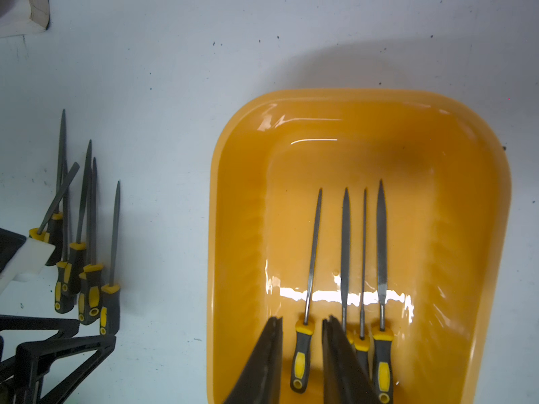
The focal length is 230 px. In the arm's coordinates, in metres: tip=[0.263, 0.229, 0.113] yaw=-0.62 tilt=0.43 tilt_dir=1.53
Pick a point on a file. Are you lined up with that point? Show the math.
File: pixel (302, 353)
Going straight down, the gripper lands at: (328, 248)
Gap right in the picture: about -0.020 m
Gap up in the picture: about -0.088 m
Picture right, in the arm's axes = (cos(yaw), sin(yaw)) = (cos(-0.62), sin(-0.62)) = (0.814, -0.581)
Picture up, in the arm's axes = (-sin(yaw), cos(yaw)) = (0.581, 0.814)
Move = gap right * picture right + gap up * picture up = -0.020 * (0.814, -0.581) + (-0.088) * (0.581, 0.814) = (-0.067, -0.060) m
New position = tip + move = (0.263, 0.229) + (-0.067, -0.060) = (0.196, 0.169) m
Distance to move = sqrt((-0.067)^2 + (-0.060)^2) = 0.090 m
Lined up (within 0.02 m)? 0.090 >= 0.02, so no
